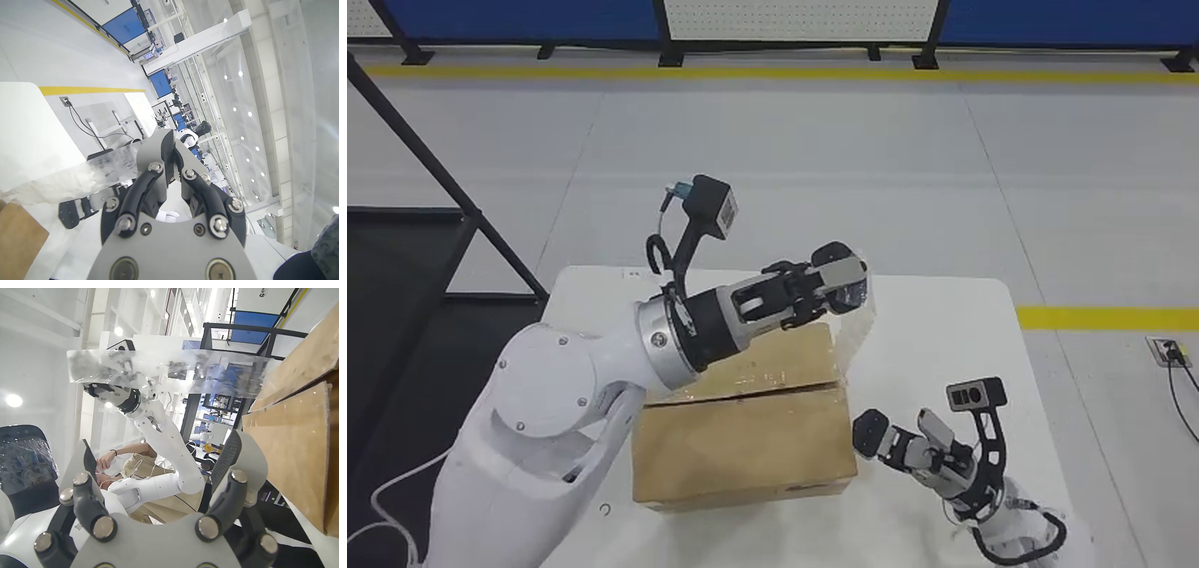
the surface at <84, 493> range from camera: 7.2 cm
the surface at <205, 435> range from camera: 162.4 cm
the surface at <138, 414> range from camera: 36.1 cm
the surface at <275, 330> range from camera: 62.2 cm
